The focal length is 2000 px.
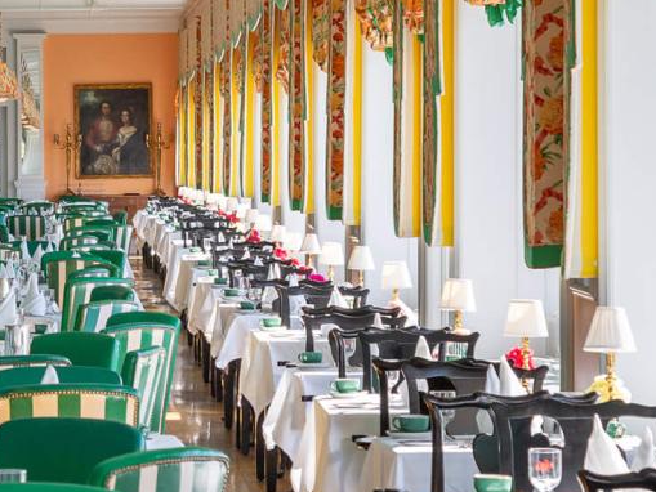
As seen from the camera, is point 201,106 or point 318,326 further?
point 201,106

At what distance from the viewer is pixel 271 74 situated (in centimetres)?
1857

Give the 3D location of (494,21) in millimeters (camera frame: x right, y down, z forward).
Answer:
(774, -1049, 9329)

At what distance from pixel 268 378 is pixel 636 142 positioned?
3458 millimetres

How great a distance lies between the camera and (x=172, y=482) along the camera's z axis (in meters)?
4.59

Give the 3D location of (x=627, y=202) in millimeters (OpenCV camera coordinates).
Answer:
(1102, -161, 7432)

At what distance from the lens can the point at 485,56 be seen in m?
10.6

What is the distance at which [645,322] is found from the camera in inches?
298

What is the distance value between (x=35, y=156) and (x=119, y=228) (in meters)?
15.3

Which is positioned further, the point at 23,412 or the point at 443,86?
the point at 443,86

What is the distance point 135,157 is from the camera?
1374 inches

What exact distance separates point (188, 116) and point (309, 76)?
17.4 metres

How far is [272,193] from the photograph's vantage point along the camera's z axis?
19.2 metres

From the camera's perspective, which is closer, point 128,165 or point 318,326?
point 318,326

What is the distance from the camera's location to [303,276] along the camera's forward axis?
13765mm

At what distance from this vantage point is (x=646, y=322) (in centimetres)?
757

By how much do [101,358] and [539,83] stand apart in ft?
6.54

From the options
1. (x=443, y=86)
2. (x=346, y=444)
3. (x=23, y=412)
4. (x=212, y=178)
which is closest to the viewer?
(x=23, y=412)

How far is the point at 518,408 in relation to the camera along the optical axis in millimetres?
6030

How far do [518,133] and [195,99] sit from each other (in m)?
21.0

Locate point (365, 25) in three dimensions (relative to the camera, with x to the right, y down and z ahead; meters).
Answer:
(0.24, -1.43, 12.96)

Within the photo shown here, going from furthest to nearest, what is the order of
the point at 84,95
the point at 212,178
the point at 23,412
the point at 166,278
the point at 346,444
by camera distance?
the point at 84,95
the point at 212,178
the point at 166,278
the point at 346,444
the point at 23,412

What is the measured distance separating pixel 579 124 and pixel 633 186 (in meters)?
0.34
